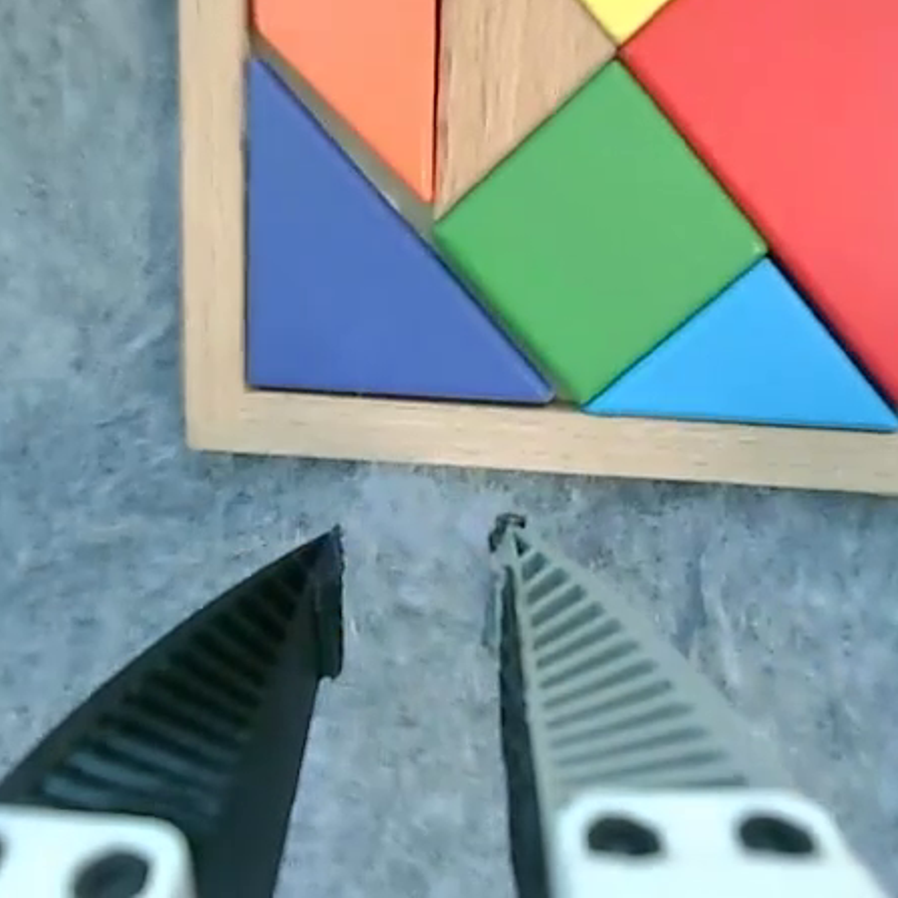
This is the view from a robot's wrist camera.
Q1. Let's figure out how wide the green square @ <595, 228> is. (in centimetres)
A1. Roughly 3.5 centimetres.

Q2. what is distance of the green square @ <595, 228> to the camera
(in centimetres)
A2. Roughly 13.1 centimetres.

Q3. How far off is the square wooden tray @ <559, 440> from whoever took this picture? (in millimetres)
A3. Roughly 141 millimetres.

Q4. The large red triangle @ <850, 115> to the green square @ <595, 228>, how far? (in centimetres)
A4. Roughly 3.7 centimetres.

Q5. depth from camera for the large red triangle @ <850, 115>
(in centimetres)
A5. Roughly 12.5 centimetres.

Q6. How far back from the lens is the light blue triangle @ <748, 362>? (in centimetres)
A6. Roughly 13.5 centimetres.

